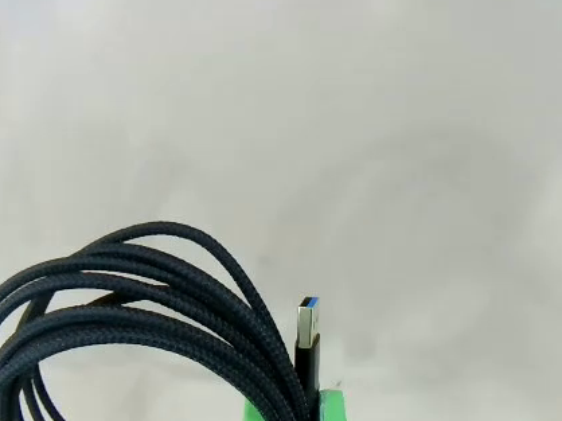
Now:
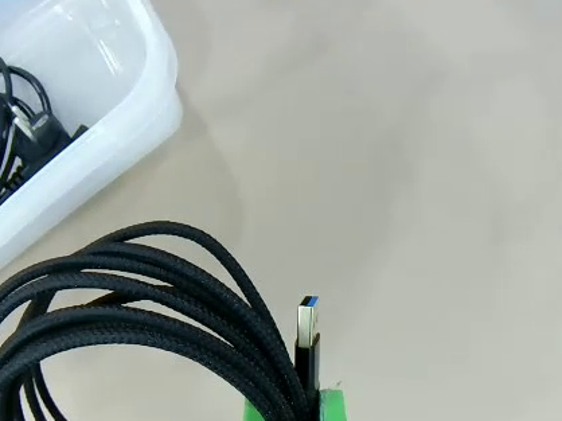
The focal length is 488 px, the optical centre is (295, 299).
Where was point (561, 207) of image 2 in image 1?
hidden
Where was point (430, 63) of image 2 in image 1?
[104, 66]
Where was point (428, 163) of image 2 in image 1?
[64, 207]
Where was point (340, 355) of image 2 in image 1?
out of view
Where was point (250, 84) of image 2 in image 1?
out of view
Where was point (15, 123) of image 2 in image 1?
out of view
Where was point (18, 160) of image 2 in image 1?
out of view
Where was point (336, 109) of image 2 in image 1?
out of view
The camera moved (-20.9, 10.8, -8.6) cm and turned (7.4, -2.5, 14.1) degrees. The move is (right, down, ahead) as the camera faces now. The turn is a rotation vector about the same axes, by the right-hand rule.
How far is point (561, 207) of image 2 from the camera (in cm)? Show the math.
Same point in image 1: hidden, so can't triangulate
Depth ~ 32.5 cm
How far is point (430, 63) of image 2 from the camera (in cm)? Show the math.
Same point in image 1: (104, 66)
Lens distortion: too large to triangulate
Depth ~ 31.8 cm
